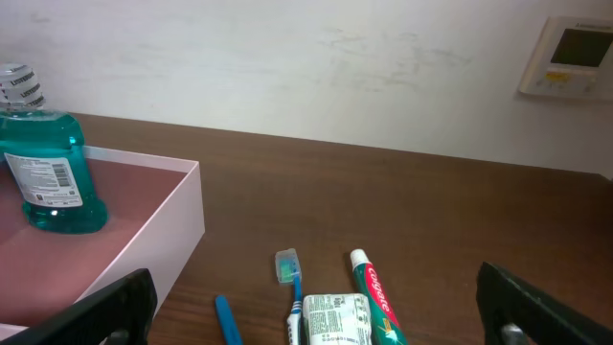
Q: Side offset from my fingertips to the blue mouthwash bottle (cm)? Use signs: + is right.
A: -23.6
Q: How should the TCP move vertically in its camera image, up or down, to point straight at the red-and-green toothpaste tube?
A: down
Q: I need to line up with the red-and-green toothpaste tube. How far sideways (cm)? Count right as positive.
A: 6.4
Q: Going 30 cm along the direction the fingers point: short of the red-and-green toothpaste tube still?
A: no
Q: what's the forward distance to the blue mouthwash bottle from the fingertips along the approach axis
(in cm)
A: 19.1
